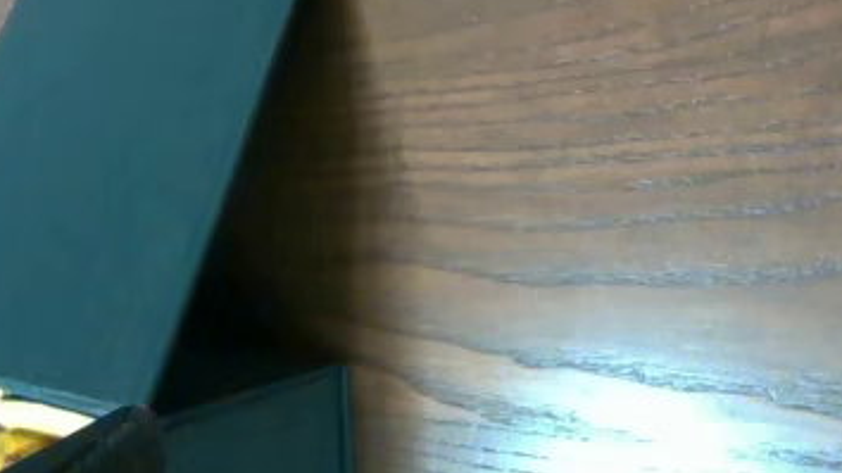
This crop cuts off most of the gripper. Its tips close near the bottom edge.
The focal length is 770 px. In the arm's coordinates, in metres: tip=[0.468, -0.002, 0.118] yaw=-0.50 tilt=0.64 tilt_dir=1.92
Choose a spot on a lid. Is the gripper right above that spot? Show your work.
Lid: at (27, 295)
Where the gripper would land: (764, 304)
Error right in the image ~ -0.229 m
Error up in the image ~ -0.009 m
Image right, in the arm's axes = (cos(yaw), sin(yaw)) = (cos(-0.50), sin(-0.50)) = (0.878, -0.479)
Image up, in the arm's axes = (-sin(yaw), cos(yaw)) = (0.479, 0.878)
Move = error right * image right + error up * image up = -0.229 * (0.878, -0.479) + (-0.009) * (0.479, 0.878) = (-0.205, 0.102) m
Target = tip + move = (0.468, -0.002) + (-0.205, 0.102) = (0.263, 0.100) m
Distance to move = sqrt((-0.205)**2 + 0.102**2) = 0.229 m
Lined up (within 0.02 m)? 0.229 >= 0.02, so no
